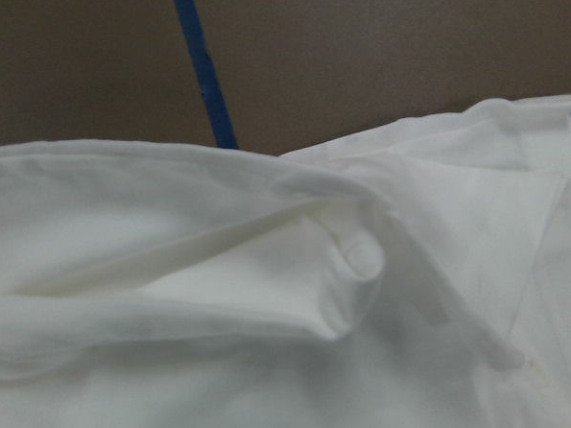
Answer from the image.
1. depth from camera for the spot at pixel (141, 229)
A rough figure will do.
about 0.20 meters
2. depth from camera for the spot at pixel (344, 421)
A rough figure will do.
about 0.20 meters
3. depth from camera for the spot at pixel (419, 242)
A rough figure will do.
about 0.19 meters
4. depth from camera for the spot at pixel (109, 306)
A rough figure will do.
about 0.19 meters
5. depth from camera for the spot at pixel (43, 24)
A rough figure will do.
about 0.24 meters
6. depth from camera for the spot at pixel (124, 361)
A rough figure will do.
about 0.20 meters
